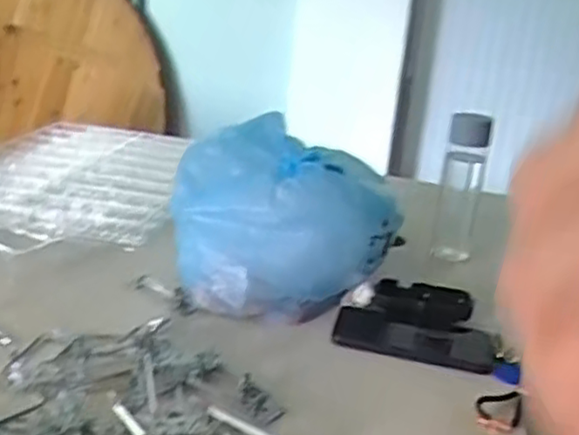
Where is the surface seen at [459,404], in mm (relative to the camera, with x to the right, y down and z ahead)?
(162, 179, 659)

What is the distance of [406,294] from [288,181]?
0.19m

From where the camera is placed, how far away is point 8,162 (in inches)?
40.56

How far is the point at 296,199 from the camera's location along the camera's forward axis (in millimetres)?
744

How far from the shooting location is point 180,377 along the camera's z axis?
614 millimetres

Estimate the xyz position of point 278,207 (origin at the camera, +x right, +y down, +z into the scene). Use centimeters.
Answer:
(-1.2, -1.1, 74.1)

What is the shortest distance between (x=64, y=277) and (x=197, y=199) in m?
0.18

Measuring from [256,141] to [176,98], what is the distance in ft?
5.40

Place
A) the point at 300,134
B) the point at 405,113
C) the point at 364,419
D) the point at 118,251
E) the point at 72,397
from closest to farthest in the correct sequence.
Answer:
the point at 72,397
the point at 364,419
the point at 118,251
the point at 405,113
the point at 300,134

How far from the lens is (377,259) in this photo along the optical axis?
799 mm

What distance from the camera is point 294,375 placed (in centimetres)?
66.2

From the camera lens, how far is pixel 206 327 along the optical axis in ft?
2.40

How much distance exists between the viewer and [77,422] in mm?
547

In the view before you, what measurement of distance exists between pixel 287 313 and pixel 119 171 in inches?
14.98

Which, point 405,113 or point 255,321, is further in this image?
point 405,113

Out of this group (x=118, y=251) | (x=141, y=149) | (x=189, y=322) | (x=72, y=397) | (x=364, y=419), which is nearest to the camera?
(x=72, y=397)

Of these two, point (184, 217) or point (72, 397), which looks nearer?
point (72, 397)

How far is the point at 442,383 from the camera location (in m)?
0.68

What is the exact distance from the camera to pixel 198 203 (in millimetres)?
798

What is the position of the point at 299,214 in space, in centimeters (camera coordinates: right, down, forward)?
(1.1, -0.3, 74.6)

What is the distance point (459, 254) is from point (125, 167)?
0.50 metres

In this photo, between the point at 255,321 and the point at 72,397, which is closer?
the point at 72,397

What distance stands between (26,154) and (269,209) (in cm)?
51.9
